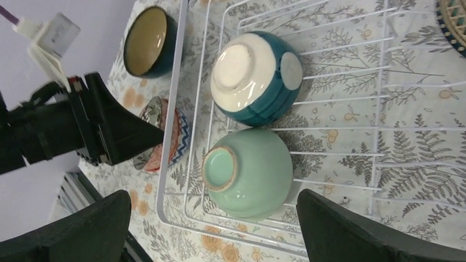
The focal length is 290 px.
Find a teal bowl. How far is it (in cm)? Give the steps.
Location: (247, 163)
Edges: (235, 132), (263, 219)
Span in pixels = sqrt((263 - 235)^2 + (219 - 132)^2) = 91 px
True span: about 10.6 cm
Depth = focal length * true span / span in pixels = 290 * 10.6 / 91 = 33.8 cm
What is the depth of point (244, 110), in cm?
33.4
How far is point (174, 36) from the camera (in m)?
0.471
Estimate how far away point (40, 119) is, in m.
0.284
